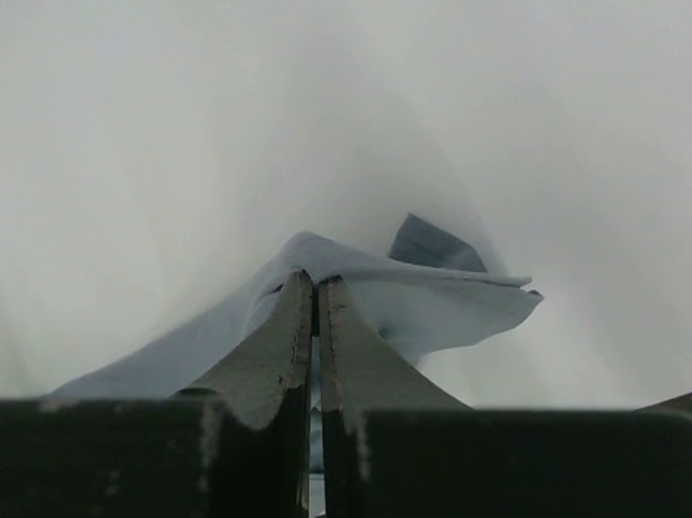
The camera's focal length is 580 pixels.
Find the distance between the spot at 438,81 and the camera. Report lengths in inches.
17.7
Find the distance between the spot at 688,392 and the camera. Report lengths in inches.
14.9
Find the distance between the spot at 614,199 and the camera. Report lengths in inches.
15.9
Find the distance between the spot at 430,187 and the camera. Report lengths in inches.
17.4
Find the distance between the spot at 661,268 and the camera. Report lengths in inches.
15.4
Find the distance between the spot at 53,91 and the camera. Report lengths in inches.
22.6
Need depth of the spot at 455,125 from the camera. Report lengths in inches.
17.4
